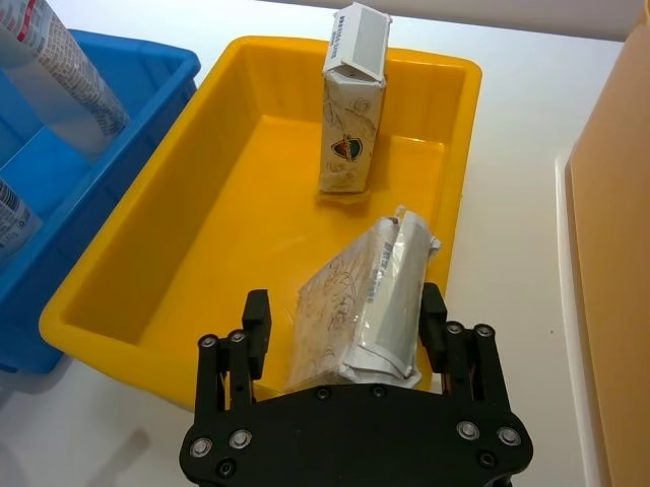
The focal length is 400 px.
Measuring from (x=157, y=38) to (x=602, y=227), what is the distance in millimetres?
446

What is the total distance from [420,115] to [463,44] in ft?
0.467

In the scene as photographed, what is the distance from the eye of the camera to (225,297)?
26.0 centimetres

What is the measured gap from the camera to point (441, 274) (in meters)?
0.197

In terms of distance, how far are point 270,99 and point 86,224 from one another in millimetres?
173

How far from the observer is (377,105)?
22.3 centimetres

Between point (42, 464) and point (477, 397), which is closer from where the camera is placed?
point (477, 397)

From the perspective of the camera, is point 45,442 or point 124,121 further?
point 124,121

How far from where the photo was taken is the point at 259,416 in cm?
11.1

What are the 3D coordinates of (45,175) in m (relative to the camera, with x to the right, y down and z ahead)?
(-0.234, -0.057, 0.328)

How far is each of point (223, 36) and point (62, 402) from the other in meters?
0.366

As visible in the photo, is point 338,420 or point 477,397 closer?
point 338,420

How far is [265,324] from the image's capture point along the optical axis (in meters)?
0.163

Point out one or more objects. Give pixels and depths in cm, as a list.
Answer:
- big yellow bin [234,233]: 28.5 cm
- yellow tray [152,222]: 24.3 cm
- cream packet [377,274]: 15.3 cm

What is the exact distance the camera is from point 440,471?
0.095 m

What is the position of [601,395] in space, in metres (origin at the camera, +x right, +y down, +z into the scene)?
(0.142, 0.079, 0.204)

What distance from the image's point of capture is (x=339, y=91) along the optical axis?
0.217 metres

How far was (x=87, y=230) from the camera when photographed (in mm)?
237
